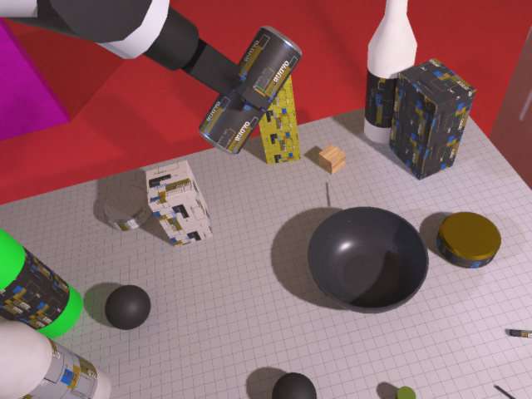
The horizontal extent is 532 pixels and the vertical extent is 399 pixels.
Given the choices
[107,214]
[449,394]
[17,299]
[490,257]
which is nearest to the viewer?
[449,394]

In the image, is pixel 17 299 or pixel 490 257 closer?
pixel 17 299

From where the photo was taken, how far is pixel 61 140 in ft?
6.378

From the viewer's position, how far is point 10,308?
55.4 centimetres

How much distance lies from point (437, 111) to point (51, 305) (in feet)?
2.087

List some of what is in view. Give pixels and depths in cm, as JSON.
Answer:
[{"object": "box", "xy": [429, 117], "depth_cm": 61.6}]

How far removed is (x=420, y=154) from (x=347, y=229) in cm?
18.2

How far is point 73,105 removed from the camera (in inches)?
82.82

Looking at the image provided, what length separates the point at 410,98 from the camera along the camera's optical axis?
2.113ft

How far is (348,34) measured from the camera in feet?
6.939

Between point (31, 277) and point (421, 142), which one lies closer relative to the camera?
point (31, 277)

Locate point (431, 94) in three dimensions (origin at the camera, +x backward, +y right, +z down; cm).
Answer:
(-60.6, 24.6, -15.6)

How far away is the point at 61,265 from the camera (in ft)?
2.386

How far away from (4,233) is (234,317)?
13.12 inches

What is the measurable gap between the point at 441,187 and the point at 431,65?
0.205 metres

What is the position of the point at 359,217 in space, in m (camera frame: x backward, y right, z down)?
(-0.639, 0.147, 0.028)

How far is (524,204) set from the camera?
2.167 ft

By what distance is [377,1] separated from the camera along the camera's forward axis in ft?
7.441
